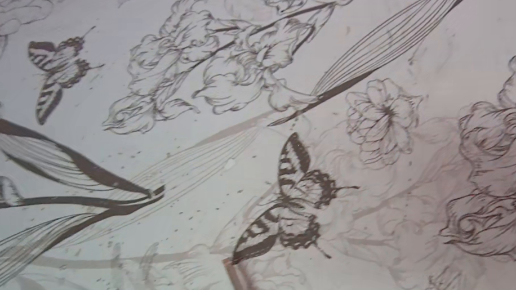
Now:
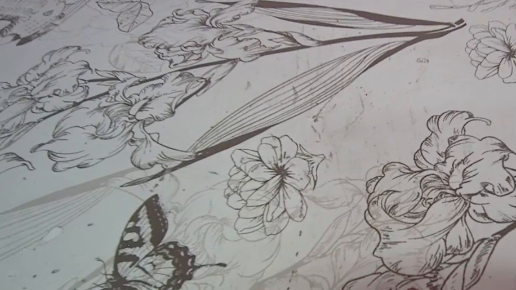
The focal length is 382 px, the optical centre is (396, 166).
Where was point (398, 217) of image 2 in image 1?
[487, 150]
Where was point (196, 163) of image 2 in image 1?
[320, 105]
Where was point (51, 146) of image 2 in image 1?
[206, 92]
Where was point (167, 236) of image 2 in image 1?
[311, 165]
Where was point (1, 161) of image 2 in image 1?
[174, 106]
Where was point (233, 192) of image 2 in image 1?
[353, 130]
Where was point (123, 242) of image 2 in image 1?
[281, 170]
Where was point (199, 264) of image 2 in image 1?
[339, 186]
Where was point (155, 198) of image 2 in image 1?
[295, 135]
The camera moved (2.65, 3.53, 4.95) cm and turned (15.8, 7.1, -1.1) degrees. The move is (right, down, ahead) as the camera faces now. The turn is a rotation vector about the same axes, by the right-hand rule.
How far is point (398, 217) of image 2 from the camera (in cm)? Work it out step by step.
Same point in image 1: (487, 150)
Lens distortion: small
With the camera's turn undone = (487, 150) rotated by (-15.8, -7.1, 1.1) degrees = (439, 258)
Shift in x = 439 - 398 = 41 px
Pixels from centre = 439 - 396 = 43 px
Depth = (focal length * move right - pixels from centre * move ahead) / shift = (382 * 2.65 - 43 * 4.95) / 41 = (1012.3 - 212.85) / 41 = 799.45 / 41 = 19.5 cm
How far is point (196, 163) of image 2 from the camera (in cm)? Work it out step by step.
Same point in image 1: (320, 105)
Lens distortion: small
With the camera's turn undone = (320, 105) rotated by (-15.8, -7.1, 1.1) degrees = (270, 209)
Shift in x = 270 - 196 = 74 px
Pixels from centre = 270 - 396 = -126 px
Depth = (focal length * move right - pixels from centre * move ahead) / shift = (382 * 2.65 - (-126) * 4.95) / 74 = (1012.3 - (-623.7)) / 74 = 1636 / 74 = 22.1 cm
